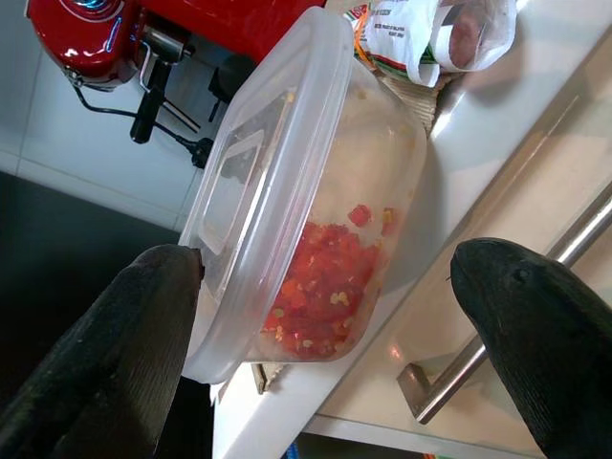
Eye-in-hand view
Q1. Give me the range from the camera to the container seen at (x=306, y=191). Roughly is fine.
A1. approximately 10 centimetres

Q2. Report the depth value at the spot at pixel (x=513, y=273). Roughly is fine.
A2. approximately 8 centimetres

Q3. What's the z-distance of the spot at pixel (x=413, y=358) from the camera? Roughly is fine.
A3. approximately 21 centimetres

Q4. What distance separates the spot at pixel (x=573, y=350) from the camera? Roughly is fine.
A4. approximately 6 centimetres

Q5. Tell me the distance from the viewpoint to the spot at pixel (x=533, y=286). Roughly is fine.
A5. approximately 7 centimetres

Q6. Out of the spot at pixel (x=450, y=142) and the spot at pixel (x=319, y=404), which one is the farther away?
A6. the spot at pixel (x=319, y=404)

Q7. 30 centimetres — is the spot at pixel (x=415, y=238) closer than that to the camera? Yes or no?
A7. yes

